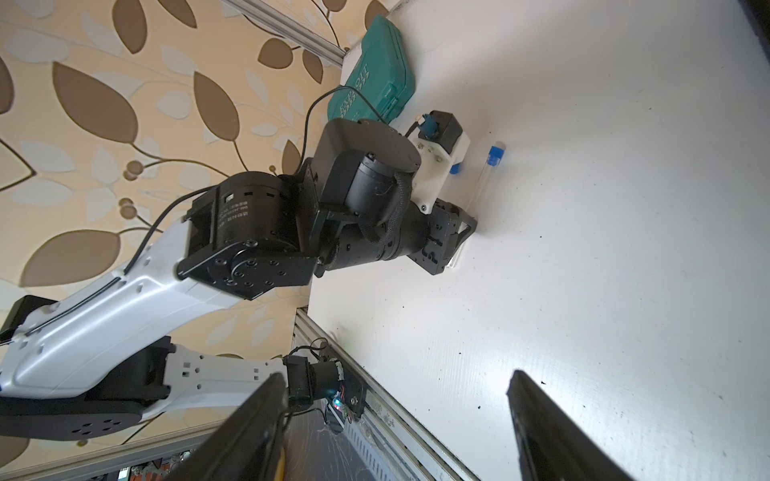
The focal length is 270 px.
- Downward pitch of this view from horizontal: 36°
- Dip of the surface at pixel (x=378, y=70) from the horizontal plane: 2°
